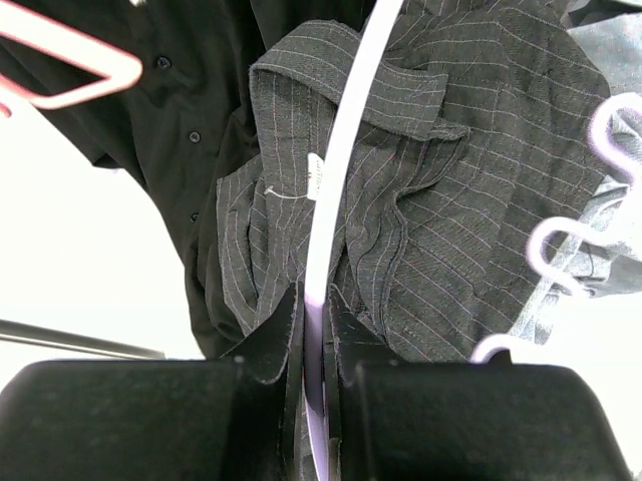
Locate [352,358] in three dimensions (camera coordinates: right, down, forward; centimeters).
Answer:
(0.6, 2.3, 8.0)

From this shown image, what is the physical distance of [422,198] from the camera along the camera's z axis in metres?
0.238

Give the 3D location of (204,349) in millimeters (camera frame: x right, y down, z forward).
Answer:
(-118, 105, 388)

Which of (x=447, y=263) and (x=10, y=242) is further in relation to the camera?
(x=10, y=242)

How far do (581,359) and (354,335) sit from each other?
0.171 meters

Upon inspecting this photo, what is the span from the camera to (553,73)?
0.214 m

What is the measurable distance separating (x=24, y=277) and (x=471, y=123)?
668 mm

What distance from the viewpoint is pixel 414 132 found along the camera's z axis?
0.732 ft

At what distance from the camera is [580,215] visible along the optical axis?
208mm

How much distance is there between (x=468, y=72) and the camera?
0.749 feet

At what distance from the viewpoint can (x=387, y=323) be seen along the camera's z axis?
0.682 ft

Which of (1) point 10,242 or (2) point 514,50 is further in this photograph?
(1) point 10,242

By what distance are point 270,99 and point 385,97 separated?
68 millimetres

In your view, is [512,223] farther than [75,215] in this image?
No

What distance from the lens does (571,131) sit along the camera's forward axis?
21.5 cm

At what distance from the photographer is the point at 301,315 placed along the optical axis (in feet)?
0.366

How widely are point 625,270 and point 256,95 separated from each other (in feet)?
0.780

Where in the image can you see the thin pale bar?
(341, 170)
